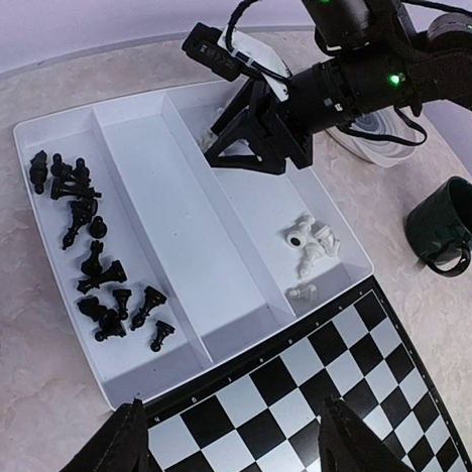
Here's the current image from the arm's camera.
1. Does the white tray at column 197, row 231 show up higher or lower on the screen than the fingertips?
Higher.
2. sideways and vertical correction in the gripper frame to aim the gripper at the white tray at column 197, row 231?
28mm left; 47mm down.
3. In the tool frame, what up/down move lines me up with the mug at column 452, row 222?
42mm down.
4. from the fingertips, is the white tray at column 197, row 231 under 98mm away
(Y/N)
N.
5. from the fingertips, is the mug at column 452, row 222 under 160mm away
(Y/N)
N.
